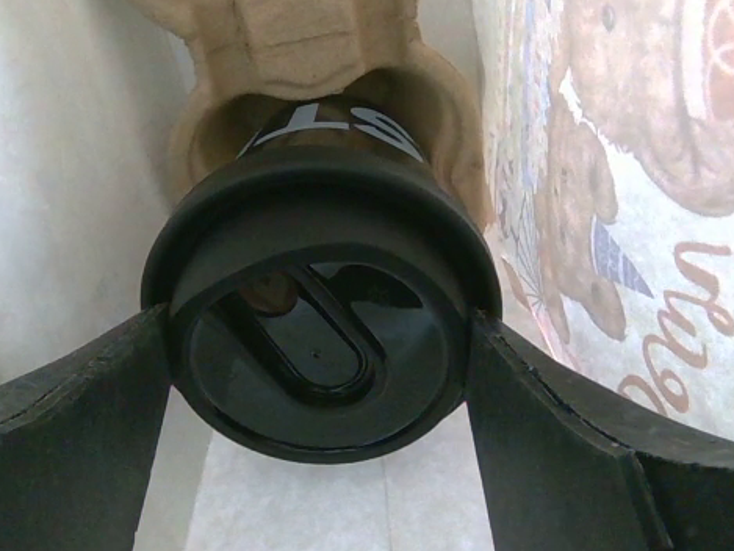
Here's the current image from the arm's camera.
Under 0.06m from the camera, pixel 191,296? No
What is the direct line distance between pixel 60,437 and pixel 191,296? ~0.044m
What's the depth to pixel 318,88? Pixel 318,88 sits about 0.198m away.
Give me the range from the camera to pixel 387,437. Its depth is about 0.158m.
